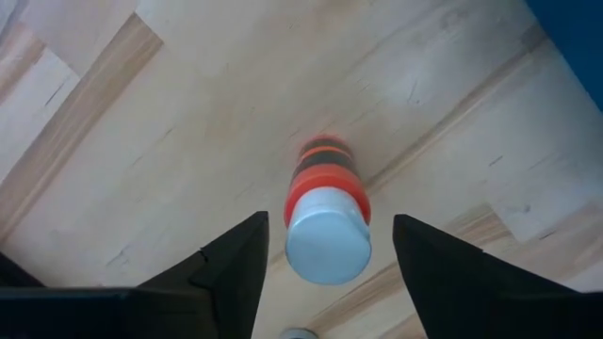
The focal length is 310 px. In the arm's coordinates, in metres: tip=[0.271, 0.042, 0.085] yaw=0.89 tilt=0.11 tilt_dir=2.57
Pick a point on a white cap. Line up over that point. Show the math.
White cap: pixel (327, 249)
Spot straight below the gripper: (332, 225)
Error right in the image ≈ -0.002 m
Error up in the image ≈ 0.000 m
Image right, in the arm's axes = (cos(yaw), sin(yaw)) = (cos(0.89), sin(0.89)) = (0.629, 0.777)
Image up, in the arm's axes = (-sin(yaw), cos(yaw)) = (-0.777, 0.629)
Move = error right × image right + error up × image up = -0.002 × (0.629, 0.777) + 0.000 × (-0.777, 0.629) = (-0.001, -0.002) m
New position = tip + move = (0.271, 0.042) + (-0.001, -0.002) = (0.270, 0.040) m
Distance to move = √((-0.001)² + (-0.002)²) = 0.002 m
Lined up already (within 0.02 m)? 0.002 < 0.02, so yes
